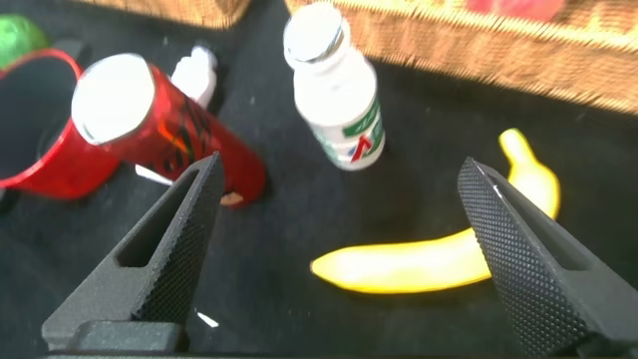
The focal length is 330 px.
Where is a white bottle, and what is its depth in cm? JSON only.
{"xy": [335, 76], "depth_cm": 16.8}
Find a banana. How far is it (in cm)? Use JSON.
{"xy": [433, 264], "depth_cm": 21.6}
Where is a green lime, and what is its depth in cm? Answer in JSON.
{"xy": [23, 38], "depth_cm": 38.4}
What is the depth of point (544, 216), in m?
0.091
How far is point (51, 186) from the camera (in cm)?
31.1
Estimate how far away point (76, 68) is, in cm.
31.7
